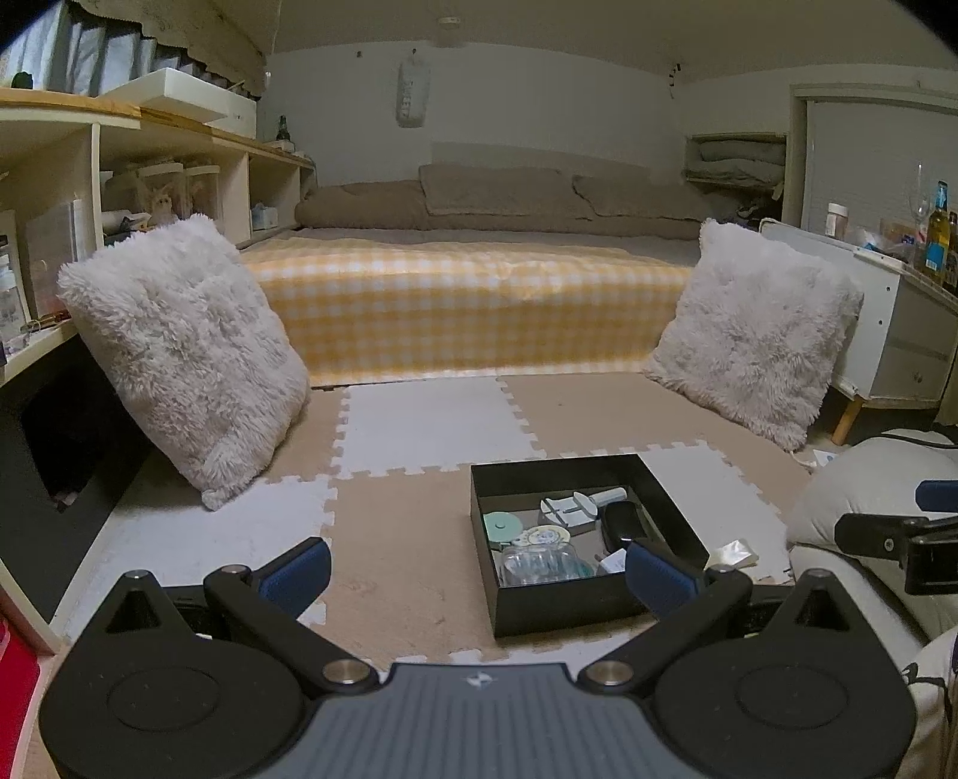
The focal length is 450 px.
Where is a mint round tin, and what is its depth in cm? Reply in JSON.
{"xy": [502, 528], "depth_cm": 46.7}
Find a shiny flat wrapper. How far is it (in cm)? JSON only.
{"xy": [734, 553], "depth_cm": 42.9}
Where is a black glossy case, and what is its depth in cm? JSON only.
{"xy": [623, 523], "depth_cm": 45.1}
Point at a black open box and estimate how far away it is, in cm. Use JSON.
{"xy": [667, 507], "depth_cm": 42.9}
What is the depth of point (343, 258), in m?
0.700
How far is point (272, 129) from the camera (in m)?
1.585
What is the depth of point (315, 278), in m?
0.683
